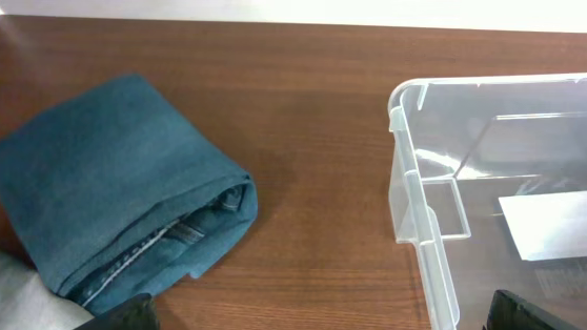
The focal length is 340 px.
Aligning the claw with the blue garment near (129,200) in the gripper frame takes 0.174 m left and 0.069 m down.
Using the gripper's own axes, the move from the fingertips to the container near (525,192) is 0.218 m right, 0.094 m down and 0.261 m forward.
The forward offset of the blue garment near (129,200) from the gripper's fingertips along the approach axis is 0.197 m.
